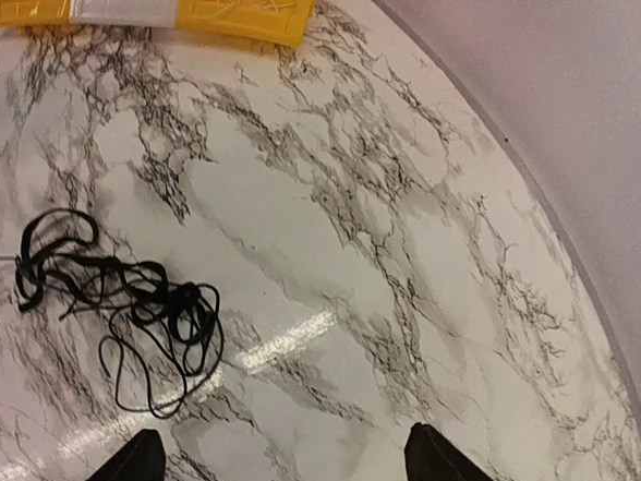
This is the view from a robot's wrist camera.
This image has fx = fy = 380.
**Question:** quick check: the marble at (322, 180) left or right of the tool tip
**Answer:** right

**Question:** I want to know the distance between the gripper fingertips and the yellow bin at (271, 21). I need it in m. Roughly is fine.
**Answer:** approx. 0.33 meters

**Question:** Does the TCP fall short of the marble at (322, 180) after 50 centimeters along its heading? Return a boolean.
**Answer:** false

